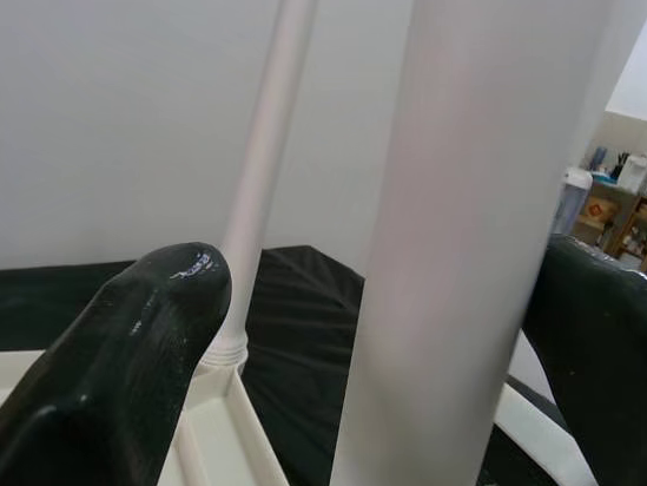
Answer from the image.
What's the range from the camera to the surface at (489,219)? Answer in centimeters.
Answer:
The depth is 7.5 cm.
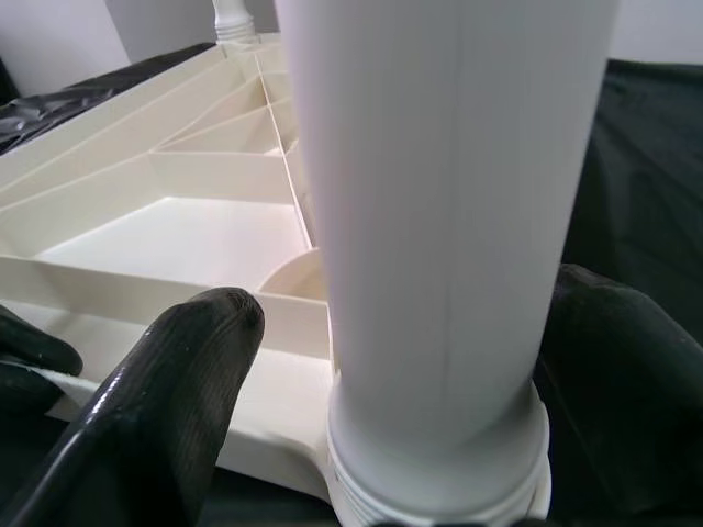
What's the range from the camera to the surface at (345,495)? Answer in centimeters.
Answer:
The depth is 8.4 cm.
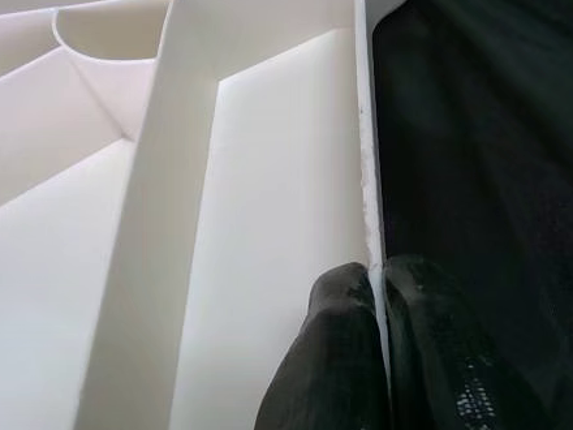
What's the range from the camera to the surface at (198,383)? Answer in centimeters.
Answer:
The depth is 14.7 cm.
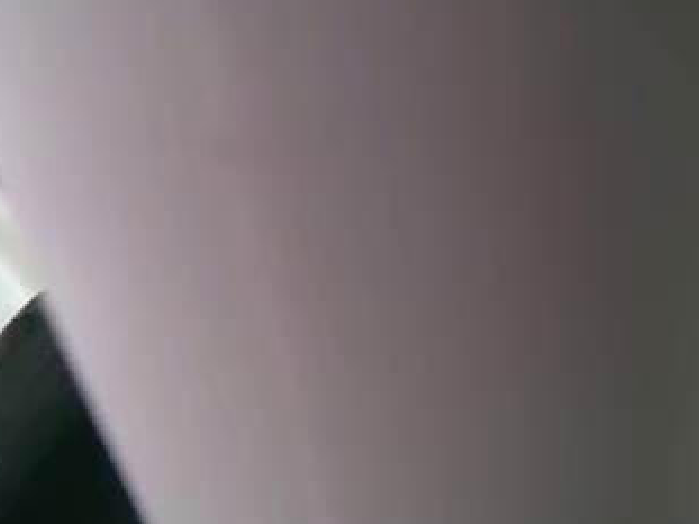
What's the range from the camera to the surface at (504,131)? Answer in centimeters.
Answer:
The depth is 4.7 cm.
